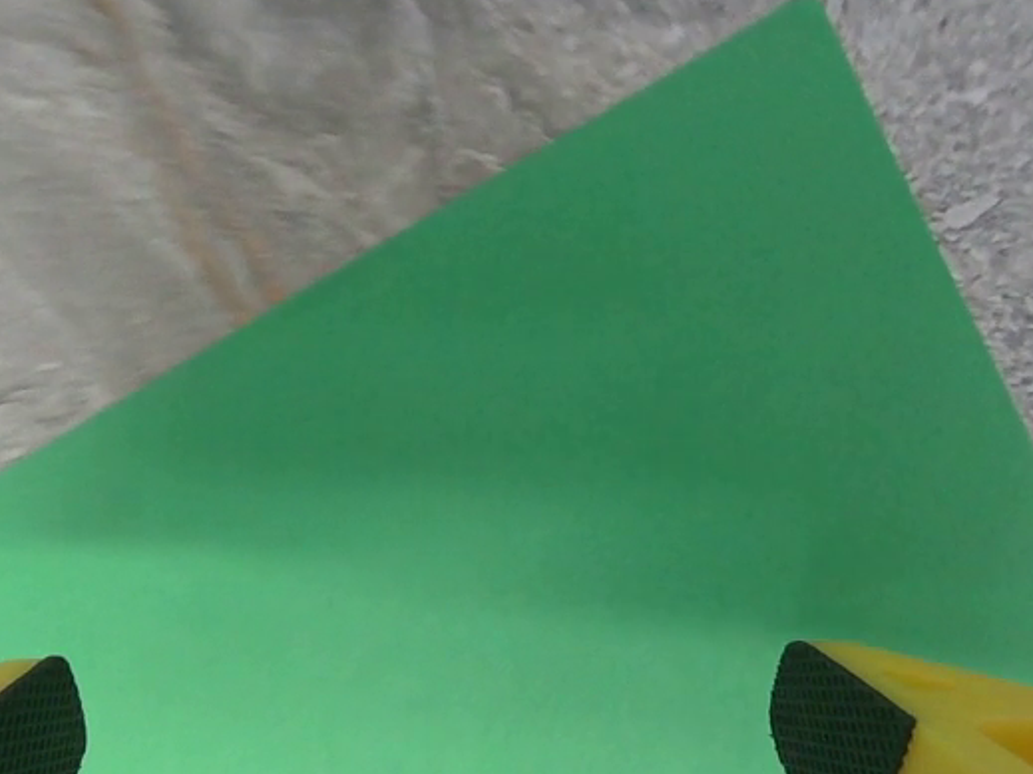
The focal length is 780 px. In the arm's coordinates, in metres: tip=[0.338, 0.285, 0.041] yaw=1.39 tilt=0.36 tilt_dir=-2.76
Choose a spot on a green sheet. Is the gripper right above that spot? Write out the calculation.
Green sheet: pixel (534, 514)
Where the gripper would land: (450, 618)
Error right in the image: about 0.012 m
Error up in the image: about 0.016 m
Image right, in the arm's axes = (cos(yaw), sin(yaw)) = (cos(1.39), sin(1.39)) = (0.180, 0.984)
Image up, in the arm's axes = (-sin(yaw), cos(yaw)) = (-0.984, 0.180)
Move = error right * image right + error up * image up = 0.012 * (0.180, 0.984) + 0.016 * (-0.984, 0.180) = (-0.014, 0.015) m
Target = tip + move = (0.338, 0.285) + (-0.014, 0.015) = (0.324, 0.300) m
Length of the move = sqrt((-0.014)^2 + 0.015^2) = 0.021 m
Lined up (within 0.02 m)? 0.021 >= 0.02, so no
